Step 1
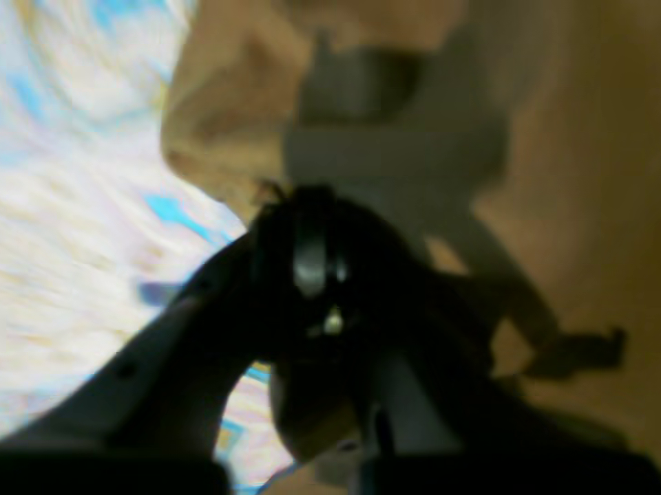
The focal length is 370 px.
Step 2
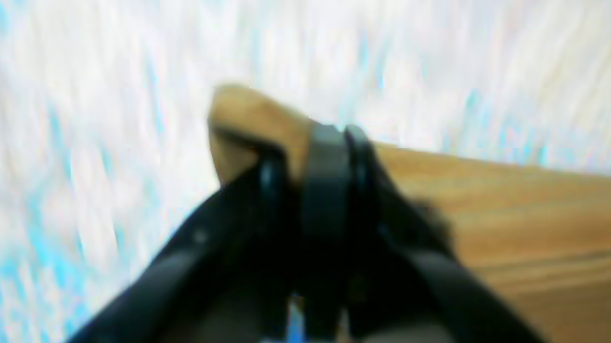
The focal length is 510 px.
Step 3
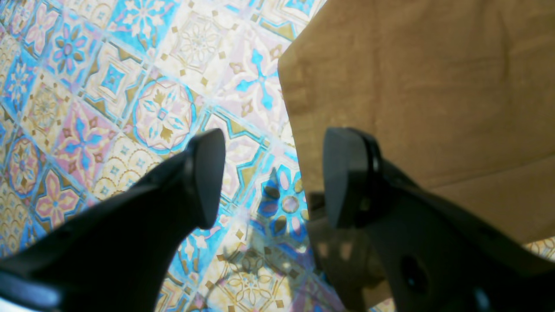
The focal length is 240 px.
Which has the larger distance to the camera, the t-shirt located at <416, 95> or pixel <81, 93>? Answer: pixel <81, 93>
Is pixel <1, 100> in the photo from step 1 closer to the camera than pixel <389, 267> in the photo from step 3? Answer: no
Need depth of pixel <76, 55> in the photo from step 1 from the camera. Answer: 126 millimetres
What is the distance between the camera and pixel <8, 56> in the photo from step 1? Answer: 126 millimetres
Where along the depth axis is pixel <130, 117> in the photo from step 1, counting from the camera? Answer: 133 millimetres
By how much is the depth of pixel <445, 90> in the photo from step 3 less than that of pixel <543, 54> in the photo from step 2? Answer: 152 millimetres
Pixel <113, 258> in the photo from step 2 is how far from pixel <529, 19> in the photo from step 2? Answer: 349 millimetres
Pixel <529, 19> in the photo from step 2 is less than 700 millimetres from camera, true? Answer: yes
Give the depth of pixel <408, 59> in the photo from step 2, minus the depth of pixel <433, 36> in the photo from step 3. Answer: 164 millimetres
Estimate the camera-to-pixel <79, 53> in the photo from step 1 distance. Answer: 126 millimetres
